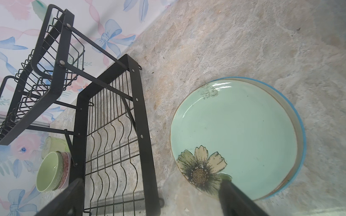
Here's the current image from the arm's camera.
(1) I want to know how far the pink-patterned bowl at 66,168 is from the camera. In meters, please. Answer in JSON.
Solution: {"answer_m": 0.415}
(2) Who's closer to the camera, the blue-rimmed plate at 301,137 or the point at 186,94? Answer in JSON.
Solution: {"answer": "blue-rimmed plate at 301,137"}
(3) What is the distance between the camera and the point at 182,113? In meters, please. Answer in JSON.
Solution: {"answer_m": 0.324}
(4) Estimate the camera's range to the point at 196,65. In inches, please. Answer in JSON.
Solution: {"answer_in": 14.6}
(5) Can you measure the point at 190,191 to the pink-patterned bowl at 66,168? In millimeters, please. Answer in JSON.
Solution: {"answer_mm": 395}
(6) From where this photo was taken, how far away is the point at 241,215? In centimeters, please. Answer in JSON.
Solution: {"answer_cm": 7.9}
